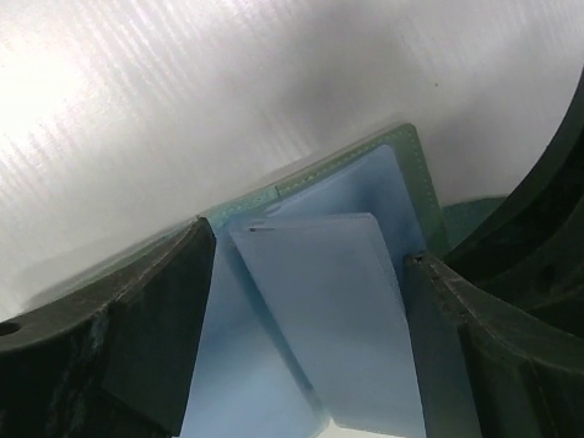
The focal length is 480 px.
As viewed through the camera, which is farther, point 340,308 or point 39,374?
point 340,308

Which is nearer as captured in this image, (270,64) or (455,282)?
(455,282)

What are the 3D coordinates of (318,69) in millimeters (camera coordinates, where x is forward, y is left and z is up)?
(170, -9, 54)

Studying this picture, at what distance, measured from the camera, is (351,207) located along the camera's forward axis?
18.0cm

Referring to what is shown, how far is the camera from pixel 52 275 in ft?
0.542

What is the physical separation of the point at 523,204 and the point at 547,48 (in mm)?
90

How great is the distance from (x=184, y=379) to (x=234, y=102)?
9.1cm

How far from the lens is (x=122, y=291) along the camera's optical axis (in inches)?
4.12

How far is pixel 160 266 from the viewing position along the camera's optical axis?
11.8 cm

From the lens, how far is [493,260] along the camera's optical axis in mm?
163

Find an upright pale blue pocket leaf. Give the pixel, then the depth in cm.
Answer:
(324, 319), 16.7 cm

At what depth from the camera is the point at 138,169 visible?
164 mm

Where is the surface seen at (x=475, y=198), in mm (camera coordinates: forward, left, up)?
(201, -79, 9)

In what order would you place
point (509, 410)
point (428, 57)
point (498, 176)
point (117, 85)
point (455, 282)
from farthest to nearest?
point (498, 176) → point (428, 57) → point (117, 85) → point (455, 282) → point (509, 410)

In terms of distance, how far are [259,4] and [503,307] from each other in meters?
0.124

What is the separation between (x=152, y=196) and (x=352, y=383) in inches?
3.88

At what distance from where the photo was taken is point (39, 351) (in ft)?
0.226

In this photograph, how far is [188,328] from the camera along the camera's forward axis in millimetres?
130
